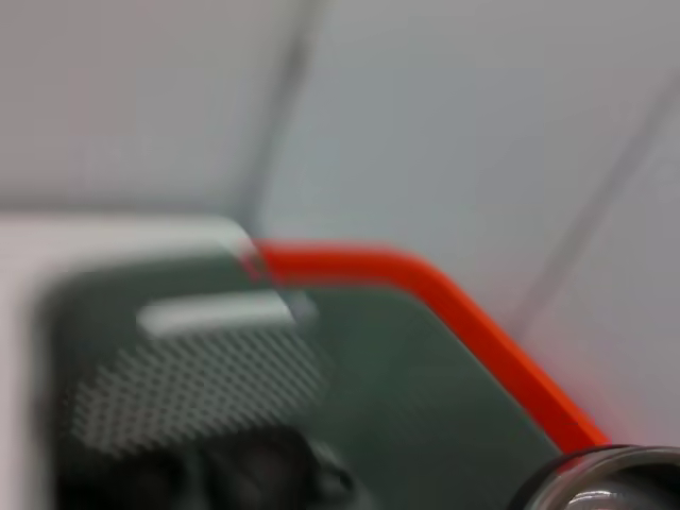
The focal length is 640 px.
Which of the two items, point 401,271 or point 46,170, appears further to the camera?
point 46,170

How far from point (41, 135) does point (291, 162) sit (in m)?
0.248

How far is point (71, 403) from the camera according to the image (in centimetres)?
36.9

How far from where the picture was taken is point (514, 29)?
1.397 feet

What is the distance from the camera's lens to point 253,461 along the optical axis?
0.426m

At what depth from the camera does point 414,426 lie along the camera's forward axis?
1.442ft

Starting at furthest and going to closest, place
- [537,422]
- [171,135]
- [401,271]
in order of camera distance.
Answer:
1. [171,135]
2. [401,271]
3. [537,422]

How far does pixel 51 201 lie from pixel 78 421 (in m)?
0.368

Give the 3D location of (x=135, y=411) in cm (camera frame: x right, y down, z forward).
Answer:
(-13.2, 9.7, 40.6)

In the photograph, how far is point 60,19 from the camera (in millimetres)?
571

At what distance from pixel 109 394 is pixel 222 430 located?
0.325 feet

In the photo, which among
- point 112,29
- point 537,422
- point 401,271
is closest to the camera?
point 537,422

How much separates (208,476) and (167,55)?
1.336 feet

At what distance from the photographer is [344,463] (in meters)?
0.498

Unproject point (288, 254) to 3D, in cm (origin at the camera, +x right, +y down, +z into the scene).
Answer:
(-3.6, -0.2, 39.3)

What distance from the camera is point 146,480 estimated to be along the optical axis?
0.414 meters

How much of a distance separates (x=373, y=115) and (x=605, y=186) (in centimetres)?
25.5

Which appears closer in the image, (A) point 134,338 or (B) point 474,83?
(A) point 134,338

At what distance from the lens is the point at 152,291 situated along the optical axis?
0.356 m

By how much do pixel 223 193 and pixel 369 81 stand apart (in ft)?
0.877

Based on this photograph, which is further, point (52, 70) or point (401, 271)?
point (52, 70)

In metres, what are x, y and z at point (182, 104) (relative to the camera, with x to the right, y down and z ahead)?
(-0.171, -0.159, 0.672)

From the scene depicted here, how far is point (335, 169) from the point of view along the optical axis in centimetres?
62.6
